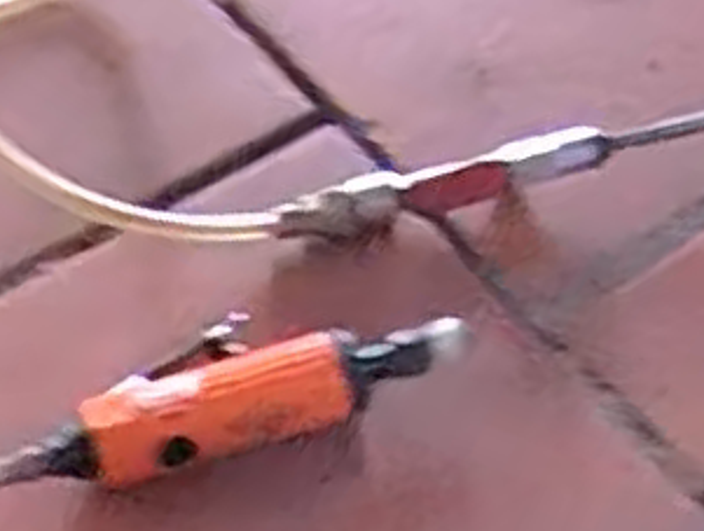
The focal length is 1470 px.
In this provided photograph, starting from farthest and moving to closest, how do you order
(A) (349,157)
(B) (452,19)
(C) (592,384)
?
(B) (452,19) > (A) (349,157) > (C) (592,384)

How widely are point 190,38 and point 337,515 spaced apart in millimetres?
310

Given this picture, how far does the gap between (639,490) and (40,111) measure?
1.249ft

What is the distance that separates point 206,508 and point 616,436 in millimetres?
185

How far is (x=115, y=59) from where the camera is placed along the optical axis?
80.7cm

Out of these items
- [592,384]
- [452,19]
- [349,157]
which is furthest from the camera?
[452,19]

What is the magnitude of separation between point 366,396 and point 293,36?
266 mm

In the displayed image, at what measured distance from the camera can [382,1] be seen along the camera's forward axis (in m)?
0.850

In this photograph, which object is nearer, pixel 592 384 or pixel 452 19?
pixel 592 384

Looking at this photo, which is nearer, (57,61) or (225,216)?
(225,216)

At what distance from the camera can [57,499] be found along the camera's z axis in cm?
63.6

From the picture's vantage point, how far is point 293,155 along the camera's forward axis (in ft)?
2.468

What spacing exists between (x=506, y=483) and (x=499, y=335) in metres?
0.077

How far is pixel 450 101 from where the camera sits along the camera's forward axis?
31.39 inches

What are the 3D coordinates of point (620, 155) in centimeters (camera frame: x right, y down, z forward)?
(13.4, -5.5, 73.1)

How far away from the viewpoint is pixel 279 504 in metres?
0.635

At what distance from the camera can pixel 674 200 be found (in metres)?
0.735

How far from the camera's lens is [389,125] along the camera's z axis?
776 mm

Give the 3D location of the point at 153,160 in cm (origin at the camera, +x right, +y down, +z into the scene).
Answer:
(-10.5, -5.6, 78.0)

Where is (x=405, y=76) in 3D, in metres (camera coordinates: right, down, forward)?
(0.030, -0.104, 0.805)

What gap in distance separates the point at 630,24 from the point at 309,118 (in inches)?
7.30

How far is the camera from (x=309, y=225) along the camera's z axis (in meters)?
0.718

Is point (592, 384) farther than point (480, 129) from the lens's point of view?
No
